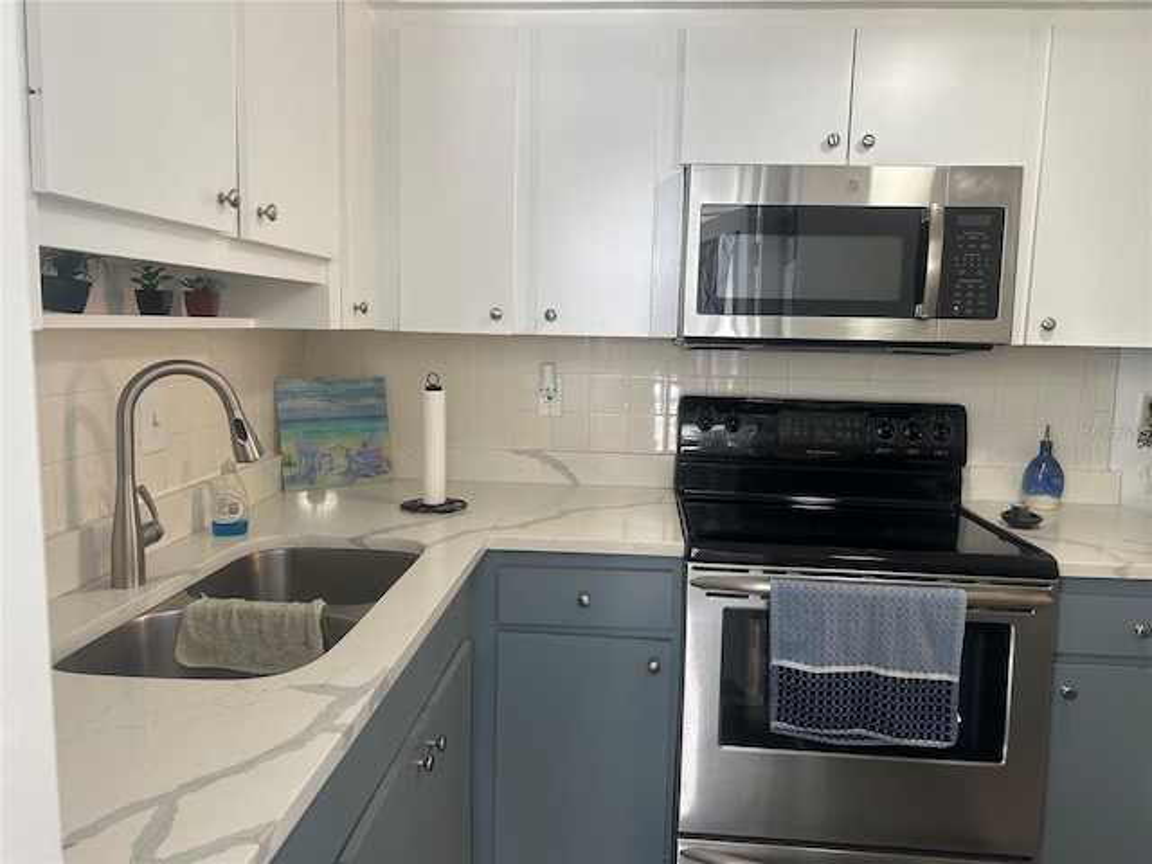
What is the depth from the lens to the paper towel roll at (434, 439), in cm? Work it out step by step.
Edges: (434, 373), (434, 506)
Real size across the view ≈ 33.0 cm
Apparent size = 506 - 373 = 133 px
Focal length ≈ 810 px
Depth = focal length * real size / apparent size = 810 * 33.0 / 133 = 201.0 cm
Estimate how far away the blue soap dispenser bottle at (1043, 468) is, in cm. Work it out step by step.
Edges: (1049, 426), (1038, 510)
Real size across the view ≈ 23.0 cm
Apparent size = sqrt((1049 - 1038)^2 + (510 - 426)^2) = 85 px
Depth = focal length * real size / apparent size = 810 * 23.0 / 85 = 219.2 cm
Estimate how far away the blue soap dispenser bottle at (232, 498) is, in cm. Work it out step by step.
Edges: (230, 459), (230, 536)
Real size across the view ≈ 16.7 cm
Apparent size = 536 - 459 = 77 px
Depth = focal length * real size / apparent size = 810 * 16.7 / 77 = 175.7 cm
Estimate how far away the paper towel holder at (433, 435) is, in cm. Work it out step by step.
Edges: (437, 374), (410, 513)
Real size across the view ≈ 35.5 cm
Apparent size = sqrt((437 - 410)^2 + (513 - 374)^2) = 142 px
Depth = focal length * real size / apparent size = 810 * 35.5 / 142 = 202.5 cm
